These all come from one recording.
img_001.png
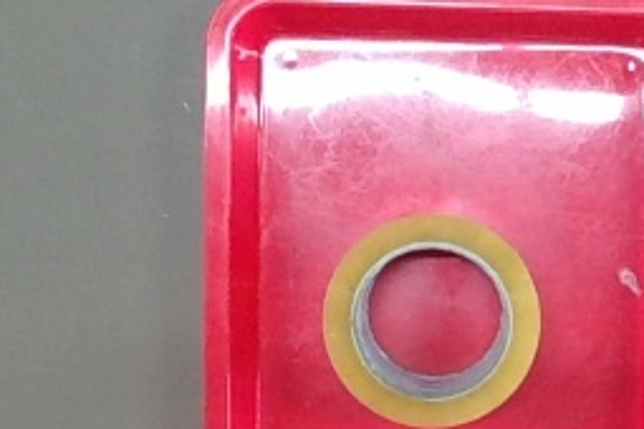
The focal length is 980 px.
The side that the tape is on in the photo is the right.
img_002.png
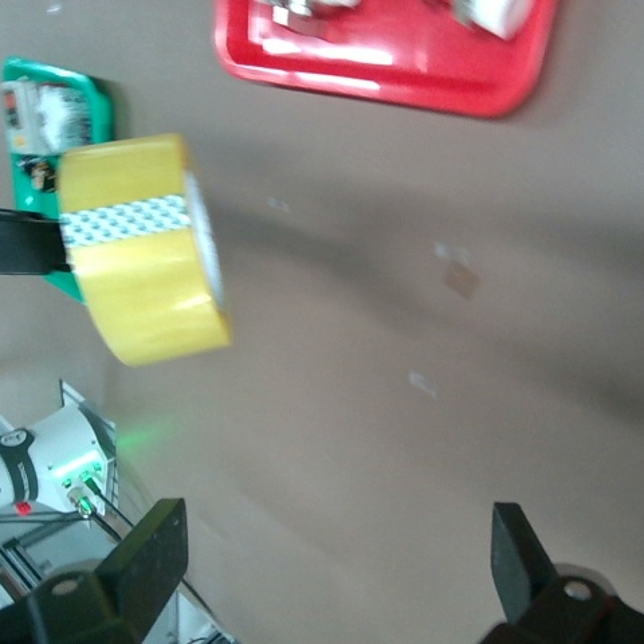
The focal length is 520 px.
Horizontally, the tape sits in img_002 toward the left.
